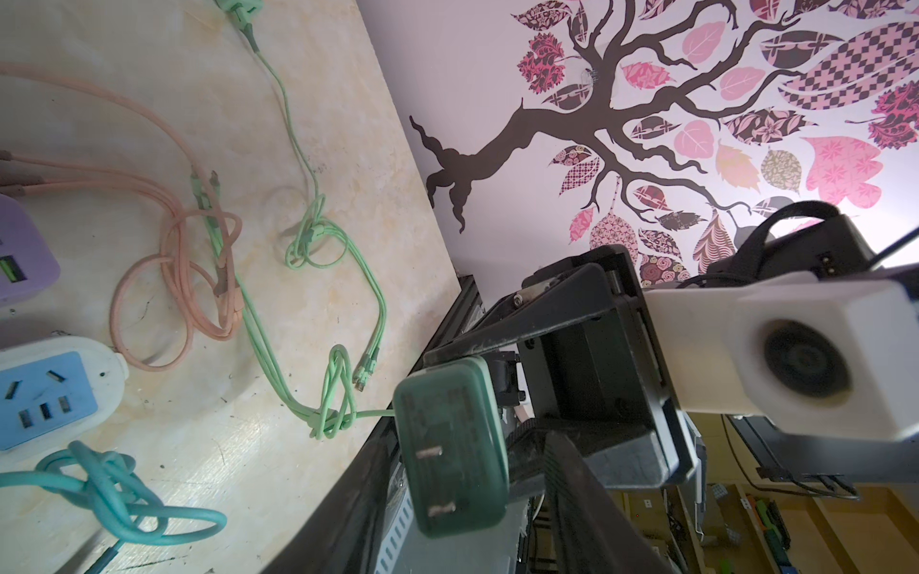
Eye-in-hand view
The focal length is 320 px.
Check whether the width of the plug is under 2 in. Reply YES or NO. YES.
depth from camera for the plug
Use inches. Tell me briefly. I'd say 3.5 in.
